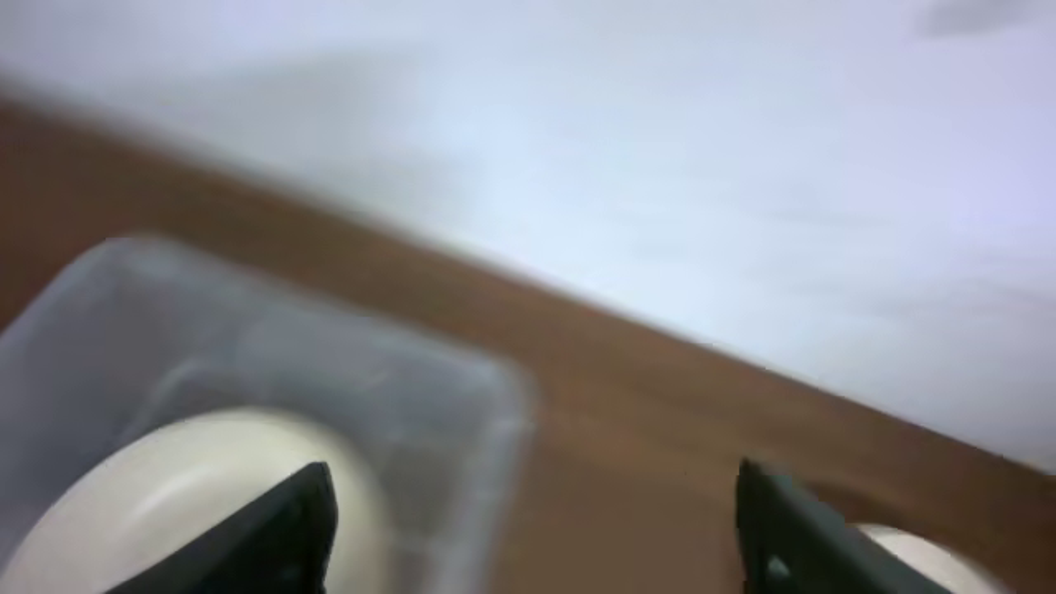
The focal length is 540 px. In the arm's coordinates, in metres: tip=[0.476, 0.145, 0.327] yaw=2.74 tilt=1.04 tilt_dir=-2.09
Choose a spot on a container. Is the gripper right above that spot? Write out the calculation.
Container: at (162, 337)
Spot straight below the gripper: below the image
Gap right in the image ≈ -0.227 m
Gap up in the image ≈ 0.183 m
Image right, in the arm's axes = (cos(yaw), sin(yaw)) = (cos(2.74), sin(2.74)) = (-0.920, 0.391)
Image up, in the arm's axes = (-sin(yaw), cos(yaw)) = (-0.391, -0.920)
Move = gap right × image right + gap up × image up = -0.227 × (-0.920, 0.391) + 0.183 × (-0.391, -0.920) = (0.137, -0.257) m
New position = tip + move = (0.476, 0.145) + (0.137, -0.257) = (0.613, -0.112) m
Distance to move = √(0.137² + (-0.257)²) = 0.291 m
Lined up (within 0.02 m)? 0.291 ≥ 0.02, so no
